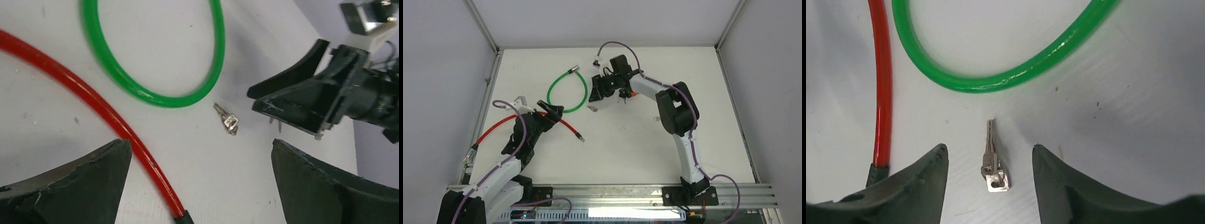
Going 2 cm along the direction the fingers point: short of the key at (994, 165) still?
=> No.
Are the gripper and the key at (994, 165) aligned to within 5 cm?
=> Yes.
